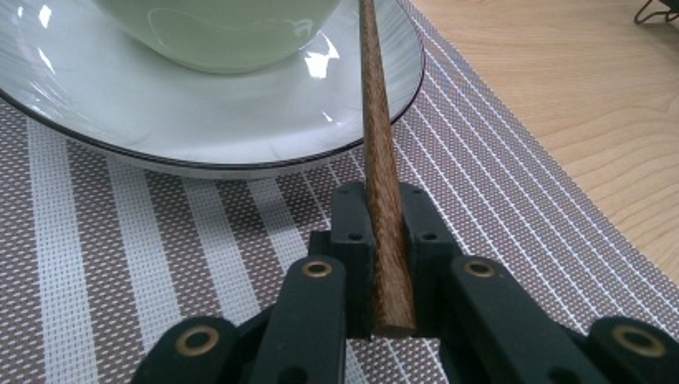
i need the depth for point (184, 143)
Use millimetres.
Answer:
roughly 134 mm
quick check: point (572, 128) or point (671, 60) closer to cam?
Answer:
point (572, 128)
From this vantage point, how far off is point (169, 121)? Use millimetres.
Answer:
roughly 138 mm
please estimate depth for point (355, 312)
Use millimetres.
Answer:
roughly 77 mm
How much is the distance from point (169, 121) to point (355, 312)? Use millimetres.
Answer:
roughly 106 mm
